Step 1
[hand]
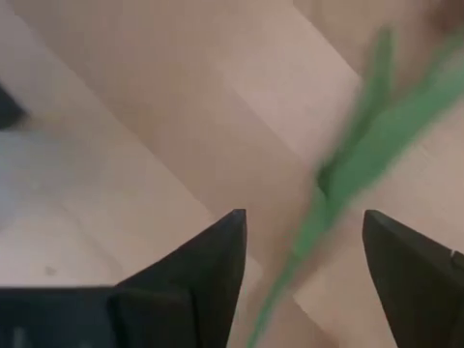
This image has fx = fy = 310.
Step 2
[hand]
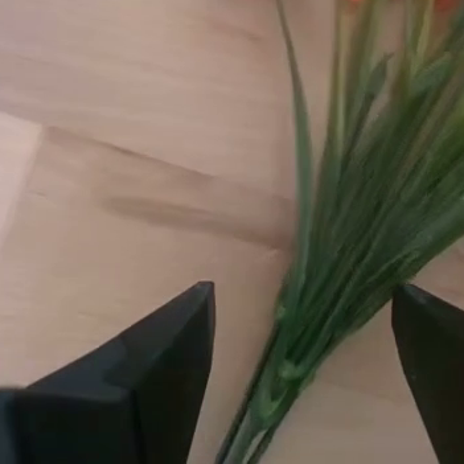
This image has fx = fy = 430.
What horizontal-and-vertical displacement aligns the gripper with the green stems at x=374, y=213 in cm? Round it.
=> 2 cm to the right, 2 cm up
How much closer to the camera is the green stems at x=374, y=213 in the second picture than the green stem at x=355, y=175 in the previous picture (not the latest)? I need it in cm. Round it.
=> 2 cm
